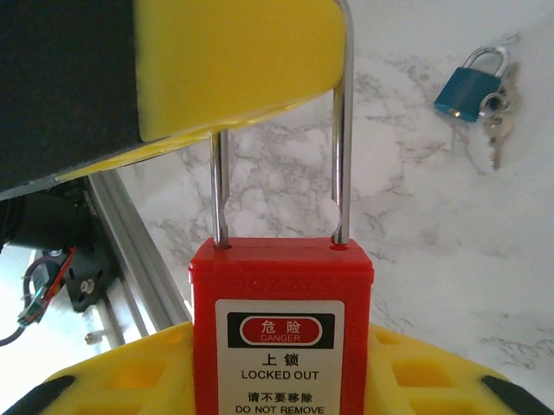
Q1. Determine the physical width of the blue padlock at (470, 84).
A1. 2.3 cm

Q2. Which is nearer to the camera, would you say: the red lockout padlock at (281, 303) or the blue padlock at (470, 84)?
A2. The red lockout padlock

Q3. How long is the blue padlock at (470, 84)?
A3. 4.6 cm

